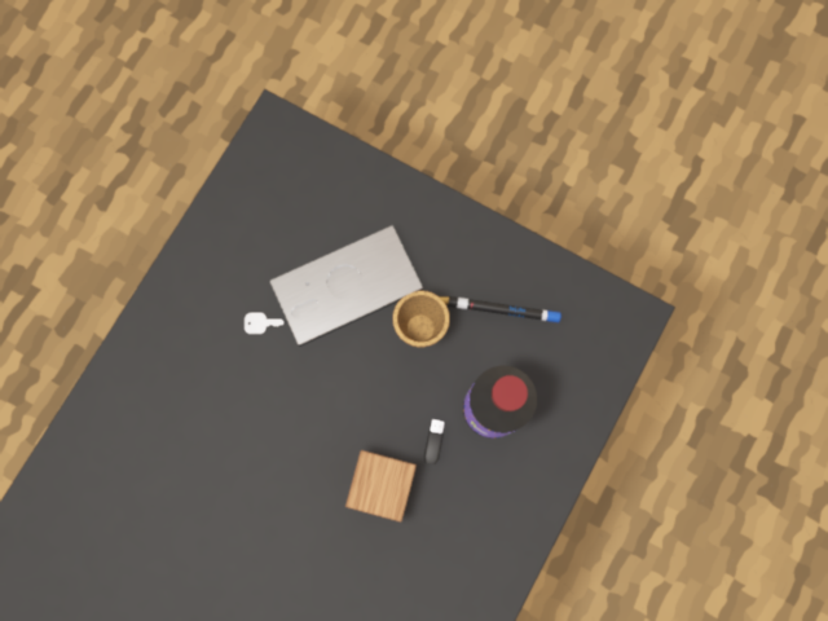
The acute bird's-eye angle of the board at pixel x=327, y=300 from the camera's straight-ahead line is 64 degrees.
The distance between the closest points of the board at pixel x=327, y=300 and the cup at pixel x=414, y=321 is 1.6 cm.
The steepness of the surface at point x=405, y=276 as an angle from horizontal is 0 degrees.
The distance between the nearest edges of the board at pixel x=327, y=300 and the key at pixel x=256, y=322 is 0.5 cm.
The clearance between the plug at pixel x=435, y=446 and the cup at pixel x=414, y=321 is 7.7 cm.
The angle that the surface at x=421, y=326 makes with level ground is 0 degrees.
